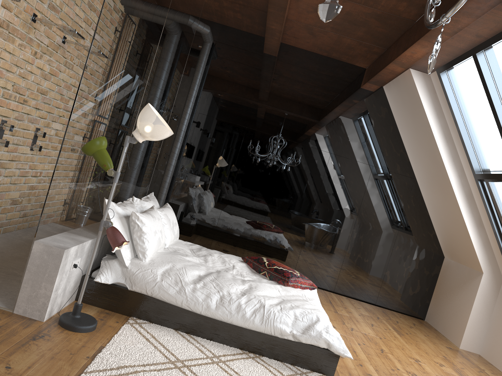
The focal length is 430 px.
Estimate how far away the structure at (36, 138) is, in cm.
455.3
